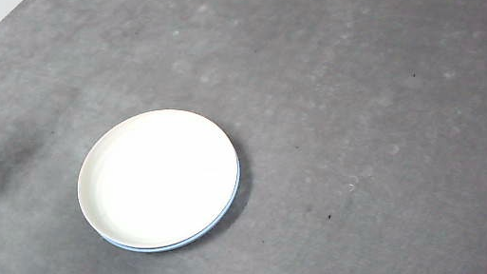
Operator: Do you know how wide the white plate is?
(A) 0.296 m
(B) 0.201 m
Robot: (B) 0.201 m
